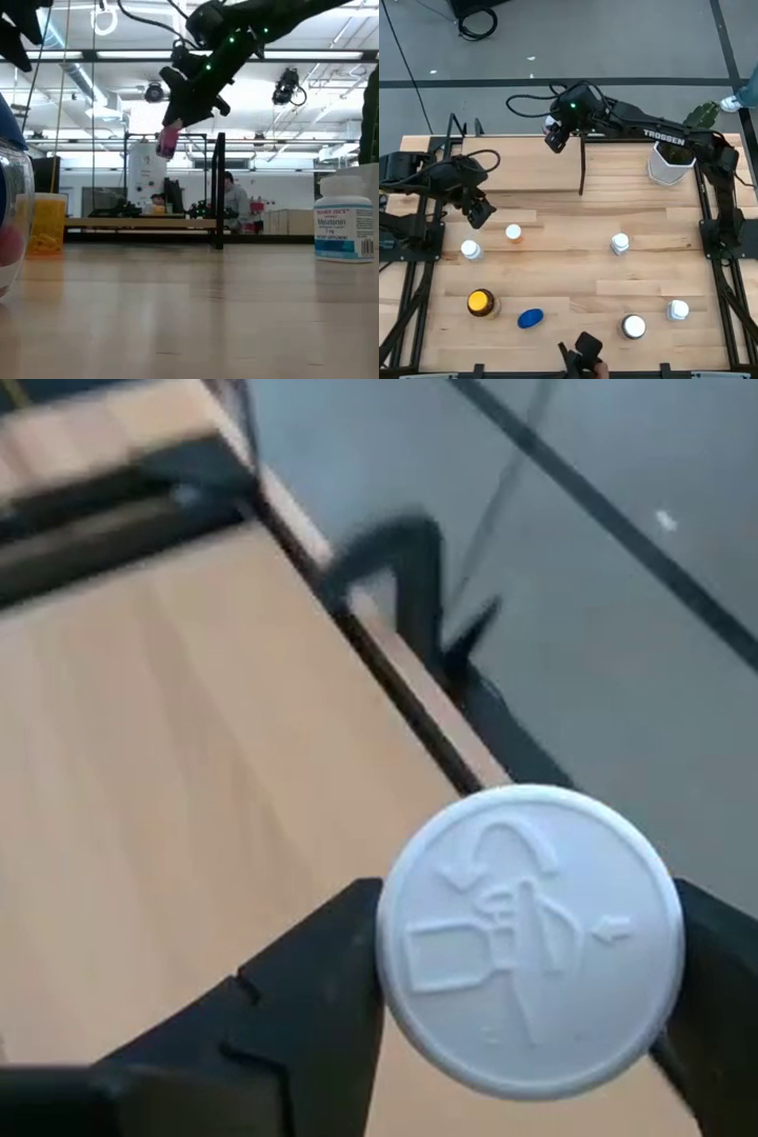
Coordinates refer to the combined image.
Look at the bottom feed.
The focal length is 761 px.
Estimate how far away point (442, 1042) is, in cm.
9.1
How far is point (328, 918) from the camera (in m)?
0.090
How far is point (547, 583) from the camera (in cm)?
168.7
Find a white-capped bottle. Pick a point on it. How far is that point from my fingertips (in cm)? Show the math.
Where the fingertips would meet: pixel (528, 907), depth ≈ 10.9 cm
White-capped bottle: pixel (530, 940), depth ≈ 9.2 cm
Ahead = object depth - fingertip depth = 9.2 - 10.9 = -1.7 cm
Right of the fingertips ≈ -0.1 cm
Down from the fingertips ≈ 0.1 cm
Distance = √(ahead² + right² + down²) = √((-1.7)² + (-0.1)² + 0.1²) = 1.7 cm
